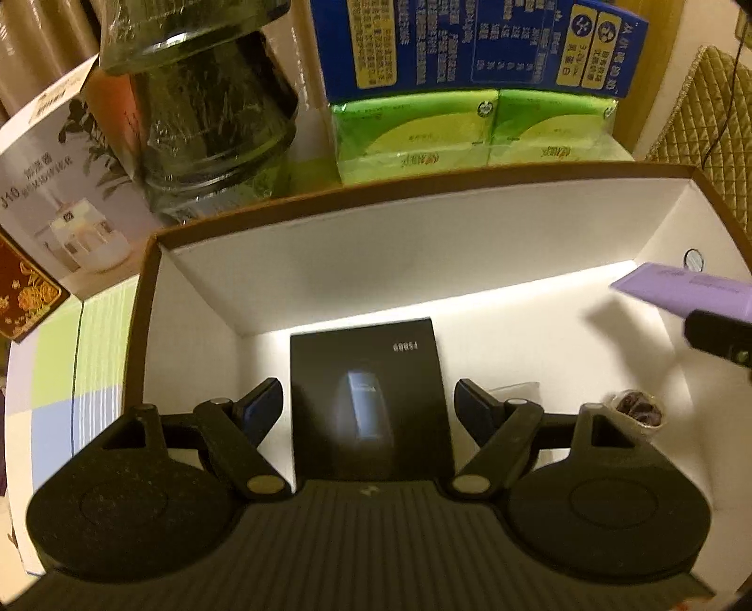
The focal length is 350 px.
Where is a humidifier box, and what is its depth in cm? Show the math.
Pixel: (369, 406)
Opposite edges: (292, 414), (444, 397)
Span in the image = √((444 − 292)² + (414 − 397)²) = 153 px
Actual span ≈ 7.7 cm
Depth = focal length × actual span ÷ span in the image = 350 × 7.7 ÷ 153 = 17.6 cm
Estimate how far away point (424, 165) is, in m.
0.27
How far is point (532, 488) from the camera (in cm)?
5.5
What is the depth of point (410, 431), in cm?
16.1
